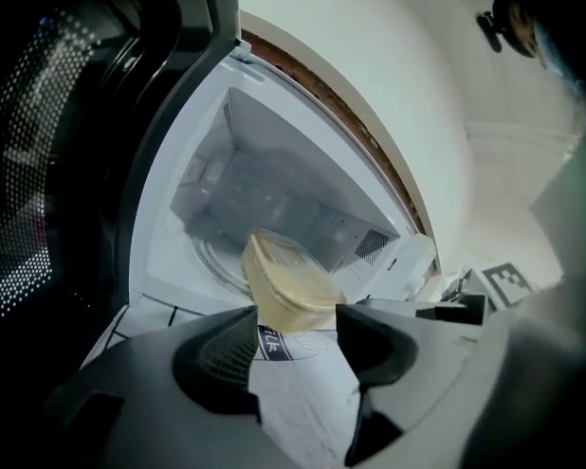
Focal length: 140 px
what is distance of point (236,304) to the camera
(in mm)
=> 145 mm, roughly.
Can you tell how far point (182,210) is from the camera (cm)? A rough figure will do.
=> Maybe 19 cm.
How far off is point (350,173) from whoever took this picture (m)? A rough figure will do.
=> About 0.13 m from the camera.
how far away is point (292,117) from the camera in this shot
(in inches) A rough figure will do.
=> About 4 in.
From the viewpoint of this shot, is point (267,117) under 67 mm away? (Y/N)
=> N
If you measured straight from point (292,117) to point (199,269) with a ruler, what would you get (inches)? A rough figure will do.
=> I get 7 in.
